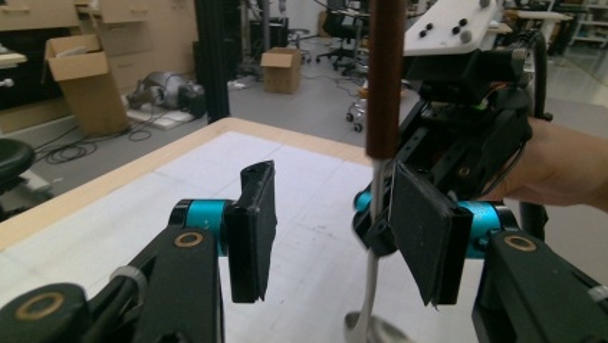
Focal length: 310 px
Q: Of pixel x=122, y=65 and pixel x=35, y=36, which one is farther from the camera?
A: pixel x=122, y=65
Q: Can you measure pixel x=486, y=76 to pixel x=95, y=45? Report lengths in m. Just the number.
A: 2.61
Q: Give the depth of pixel x=95, y=45 relative to the camera. Report lengths in m. Just the number.
A: 2.12
Q: Of pixel x=240, y=112 and pixel x=463, y=96, which is a longer way from the camera?
A: pixel x=240, y=112
Q: Estimate how far from the lens pixel x=486, y=76 is. Report lengths in m. Just the number.
A: 0.17
Q: If you measured straight from pixel x=35, y=36 to pixel x=240, y=112 with a ruler, what would you get? Report lengths in m. Just the number.
A: 1.41
Q: What's the range from the camera to pixel x=439, y=111? Report lengths in m. Just the number.
A: 0.21
